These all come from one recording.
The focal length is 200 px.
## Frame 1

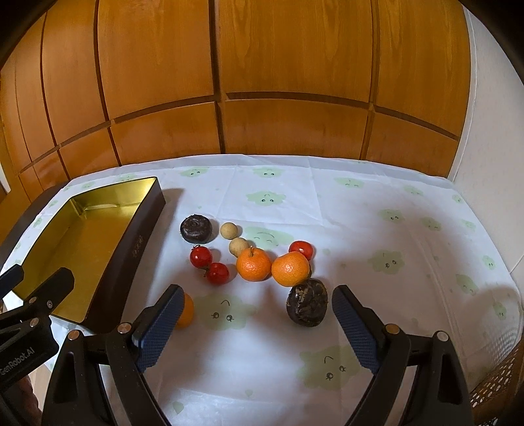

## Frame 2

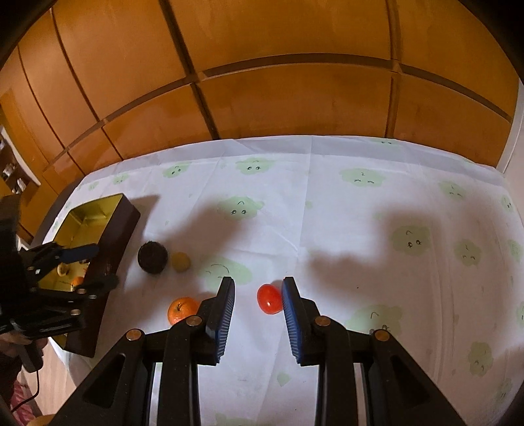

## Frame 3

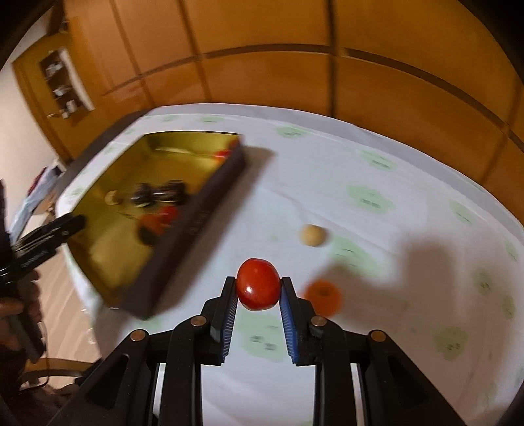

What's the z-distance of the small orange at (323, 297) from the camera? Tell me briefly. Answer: Roughly 6.2 inches.
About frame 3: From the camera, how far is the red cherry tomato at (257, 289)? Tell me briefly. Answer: About 4.2 inches from the camera.
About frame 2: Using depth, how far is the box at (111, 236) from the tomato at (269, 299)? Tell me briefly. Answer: Around 10.0 inches.
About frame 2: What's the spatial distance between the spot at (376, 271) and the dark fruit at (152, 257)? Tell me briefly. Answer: About 10.8 inches, straight-line.
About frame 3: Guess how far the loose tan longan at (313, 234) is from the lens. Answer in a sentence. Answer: Its depth is about 8.2 inches.
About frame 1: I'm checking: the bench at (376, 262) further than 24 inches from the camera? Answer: No.
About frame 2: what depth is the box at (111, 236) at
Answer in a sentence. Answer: It's about 9.9 inches away.
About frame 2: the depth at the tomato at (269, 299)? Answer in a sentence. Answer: The tomato at (269, 299) sits about 7.2 inches away.
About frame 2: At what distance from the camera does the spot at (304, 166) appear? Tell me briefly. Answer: Close to 12.1 inches.
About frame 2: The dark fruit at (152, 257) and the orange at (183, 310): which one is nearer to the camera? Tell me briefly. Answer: the orange
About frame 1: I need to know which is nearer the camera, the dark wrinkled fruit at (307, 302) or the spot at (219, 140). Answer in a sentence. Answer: I'd say the dark wrinkled fruit at (307, 302).
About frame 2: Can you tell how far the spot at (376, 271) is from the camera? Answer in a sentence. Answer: I'd estimate 7.6 inches.
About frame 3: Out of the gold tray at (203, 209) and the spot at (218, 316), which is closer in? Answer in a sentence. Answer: That would be the spot at (218, 316).
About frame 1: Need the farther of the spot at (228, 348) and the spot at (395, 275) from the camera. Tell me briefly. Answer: Looks like the spot at (395, 275).
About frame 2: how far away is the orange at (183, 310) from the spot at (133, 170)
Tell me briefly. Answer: Best guess: 17.4 inches.
